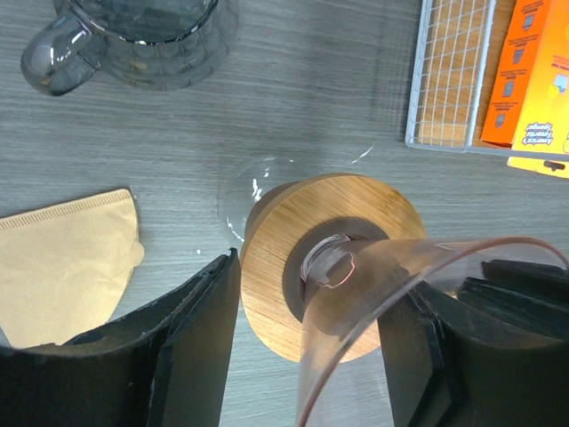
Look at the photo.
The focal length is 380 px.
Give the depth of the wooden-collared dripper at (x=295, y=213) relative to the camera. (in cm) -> 17 cm
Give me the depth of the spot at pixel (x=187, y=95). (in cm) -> 29 cm
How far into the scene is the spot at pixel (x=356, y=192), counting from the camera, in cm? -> 18 cm
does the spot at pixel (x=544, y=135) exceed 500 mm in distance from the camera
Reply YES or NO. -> NO
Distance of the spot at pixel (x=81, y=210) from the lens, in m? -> 0.28 m
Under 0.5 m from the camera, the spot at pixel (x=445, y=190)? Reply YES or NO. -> YES
